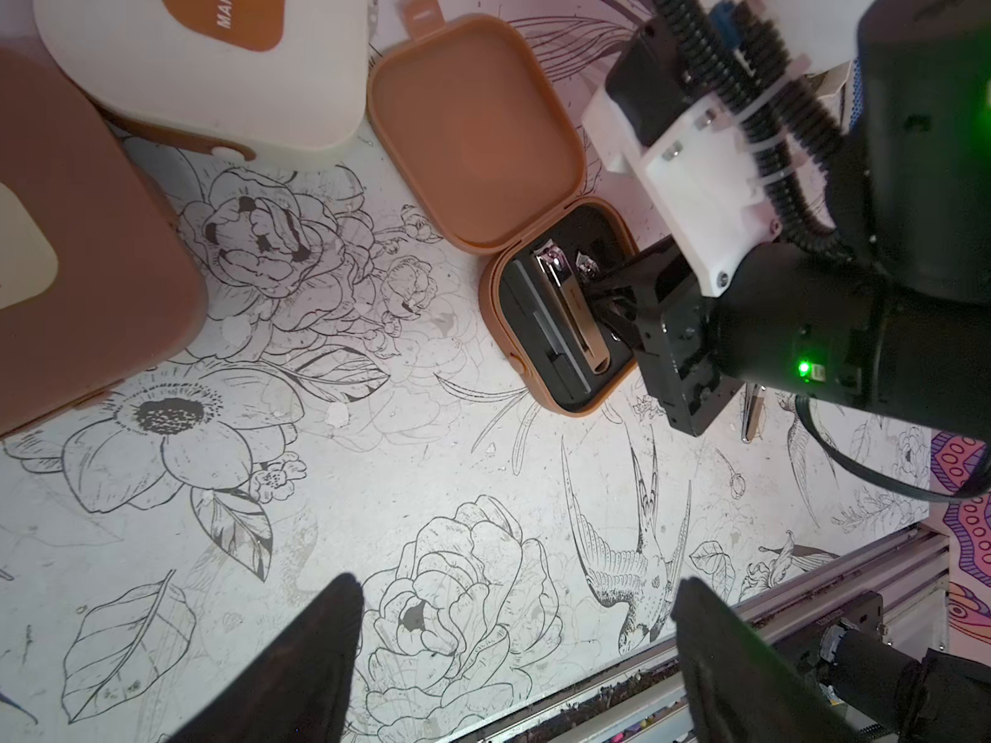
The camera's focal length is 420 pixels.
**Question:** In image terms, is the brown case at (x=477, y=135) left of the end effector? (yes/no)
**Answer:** Yes

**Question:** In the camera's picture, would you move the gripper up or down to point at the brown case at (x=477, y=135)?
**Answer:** Up

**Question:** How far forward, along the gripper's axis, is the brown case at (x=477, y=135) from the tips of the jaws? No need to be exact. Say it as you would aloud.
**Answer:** Two hundred eight millimetres

